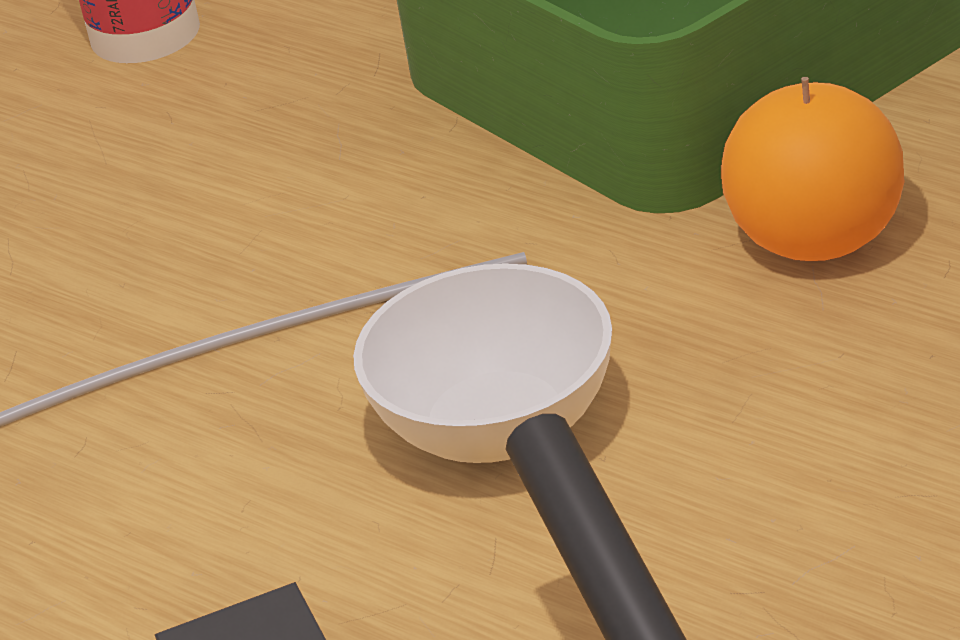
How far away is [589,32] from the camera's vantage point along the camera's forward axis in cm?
106.5

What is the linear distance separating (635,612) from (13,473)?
0.953 ft

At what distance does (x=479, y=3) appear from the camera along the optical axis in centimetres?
111.8

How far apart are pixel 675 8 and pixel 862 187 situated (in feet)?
0.708

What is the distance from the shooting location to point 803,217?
40.36 inches

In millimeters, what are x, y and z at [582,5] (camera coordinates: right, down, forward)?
(45, -137, 1226)

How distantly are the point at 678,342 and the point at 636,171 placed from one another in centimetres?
8.8

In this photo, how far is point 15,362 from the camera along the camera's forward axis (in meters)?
1.082

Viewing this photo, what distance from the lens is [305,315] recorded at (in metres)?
1.072

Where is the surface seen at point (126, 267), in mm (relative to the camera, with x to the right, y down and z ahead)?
(-141, -21, 1122)

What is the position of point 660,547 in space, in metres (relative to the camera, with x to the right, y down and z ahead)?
(0.061, 0.077, 0.947)

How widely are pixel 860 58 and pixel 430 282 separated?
21.8cm

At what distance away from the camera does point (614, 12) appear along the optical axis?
1218 millimetres

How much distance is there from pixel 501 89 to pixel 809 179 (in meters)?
0.167

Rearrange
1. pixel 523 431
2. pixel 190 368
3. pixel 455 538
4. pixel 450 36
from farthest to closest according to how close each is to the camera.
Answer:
pixel 450 36 > pixel 190 368 > pixel 455 538 > pixel 523 431

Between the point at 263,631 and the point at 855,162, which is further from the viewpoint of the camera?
the point at 855,162

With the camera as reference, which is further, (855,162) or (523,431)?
(855,162)

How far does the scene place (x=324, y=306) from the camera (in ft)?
3.523

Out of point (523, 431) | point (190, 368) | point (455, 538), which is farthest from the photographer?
point (190, 368)

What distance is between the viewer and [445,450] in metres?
0.969

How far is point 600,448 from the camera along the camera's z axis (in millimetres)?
992

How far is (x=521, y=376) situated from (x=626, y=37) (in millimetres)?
137
